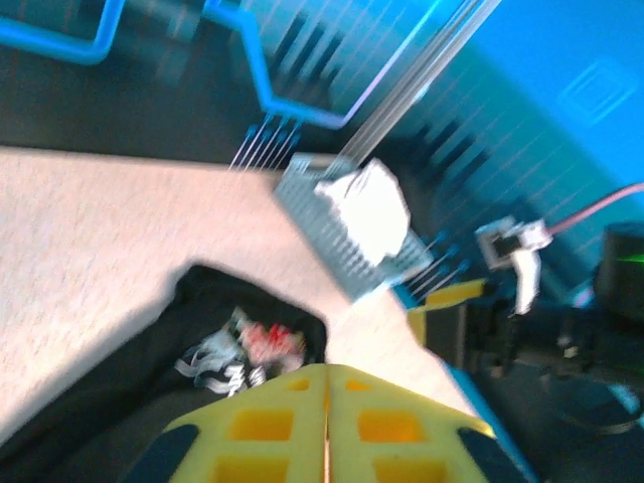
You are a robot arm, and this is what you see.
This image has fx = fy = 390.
(1) I'd like to know which is nearer the camera: the surface at (x=620, y=325) or the surface at (x=367, y=62). Tell me briefly.
Solution: The surface at (x=620, y=325), by the look of it.
(2) What's the distance from my viewpoint to the surface at (x=519, y=131)? A rough figure will do. Tell me briefly.
Solution: Roughly 679 millimeters.
(3) checking depth order, the surface at (x=177, y=175) or the surface at (x=143, y=304) nearer the camera? Answer in a sentence.
Solution: The surface at (x=143, y=304) is closer.
(4) Quick sanity check: the surface at (x=60, y=210) more than 800 millimeters out from the camera?
Solution: No
